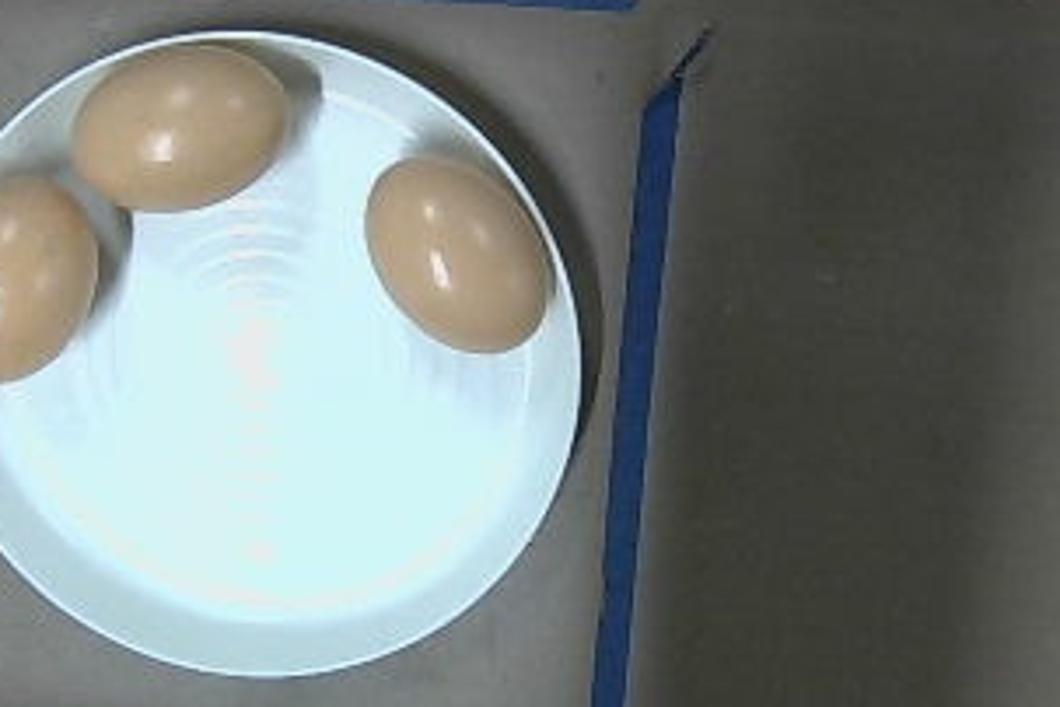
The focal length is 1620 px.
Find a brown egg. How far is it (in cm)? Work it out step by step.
Pixel: (176, 134)
Endpoints: (75, 126), (285, 126)
Apparent span = 285 - 75 = 210 px
True span ≈ 5.4 cm
Depth = focal length × true span / apparent span = 1620 × 5.4 / 210 = 41.7 cm
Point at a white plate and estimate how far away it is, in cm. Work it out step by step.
Pixel: (253, 477)
Endpoints: (251, 33), (251, 673)
Apparent span = 673 - 33 = 640 px
True span ≈ 18.3 cm
Depth = focal length × true span / apparent span = 1620 × 18.3 / 640 = 46.3 cm
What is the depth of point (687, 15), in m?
0.43
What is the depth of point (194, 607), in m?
0.47
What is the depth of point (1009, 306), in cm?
44.7
